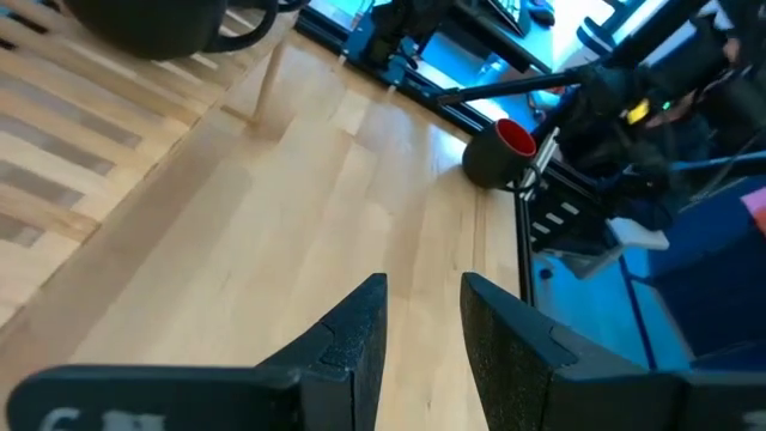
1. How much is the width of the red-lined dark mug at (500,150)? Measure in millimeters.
119 mm, roughly.
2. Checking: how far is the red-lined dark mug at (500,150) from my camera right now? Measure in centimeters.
That's 63.6 cm.
